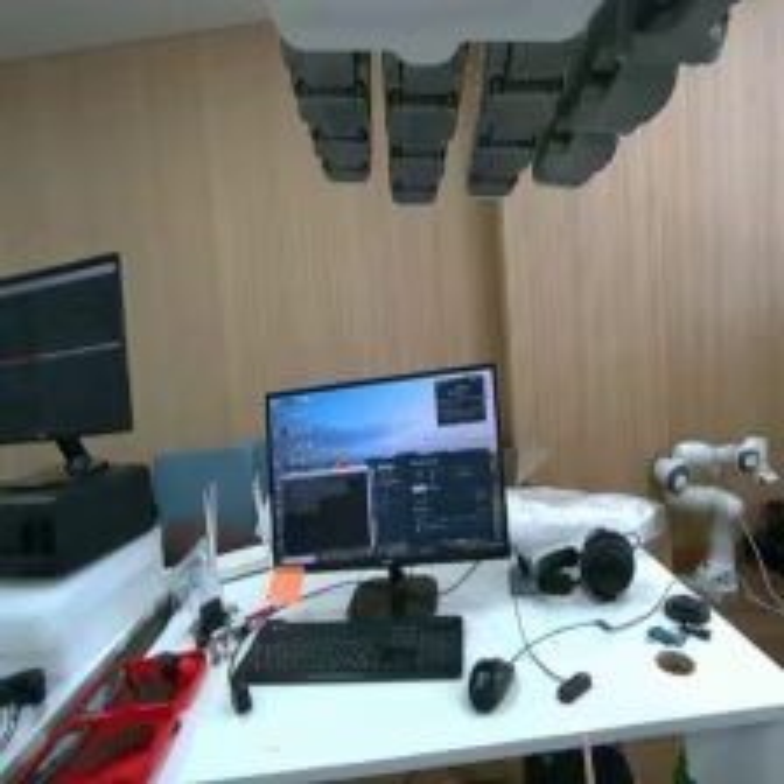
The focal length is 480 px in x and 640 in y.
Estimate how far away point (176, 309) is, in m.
2.817
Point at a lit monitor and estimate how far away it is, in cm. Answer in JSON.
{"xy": [386, 474], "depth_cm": 108.6}
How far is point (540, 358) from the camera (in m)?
2.561
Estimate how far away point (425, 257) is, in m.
2.800
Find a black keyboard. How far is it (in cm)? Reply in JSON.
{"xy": [358, 649], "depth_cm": 93.5}
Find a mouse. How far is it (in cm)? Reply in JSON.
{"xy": [491, 684], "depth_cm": 78.1}
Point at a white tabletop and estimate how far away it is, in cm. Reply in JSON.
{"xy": [596, 698], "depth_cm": 76.4}
